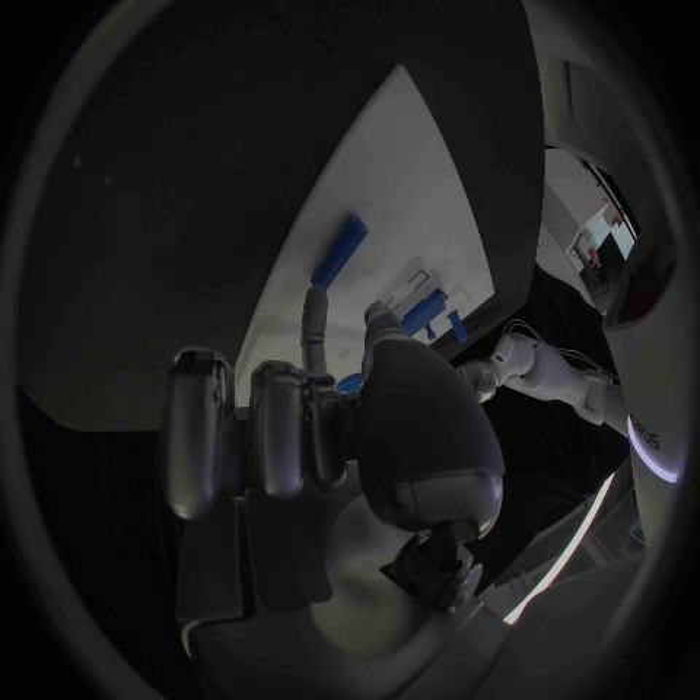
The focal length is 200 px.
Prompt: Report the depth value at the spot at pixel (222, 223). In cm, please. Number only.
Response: 9.2

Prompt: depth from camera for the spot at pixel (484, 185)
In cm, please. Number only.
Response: 12.5

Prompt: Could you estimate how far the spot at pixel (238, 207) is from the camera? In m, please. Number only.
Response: 0.090

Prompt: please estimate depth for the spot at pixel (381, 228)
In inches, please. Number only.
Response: 5.3

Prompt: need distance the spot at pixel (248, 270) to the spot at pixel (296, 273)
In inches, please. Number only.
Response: 1.4

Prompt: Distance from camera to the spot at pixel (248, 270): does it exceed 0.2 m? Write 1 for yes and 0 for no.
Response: 0

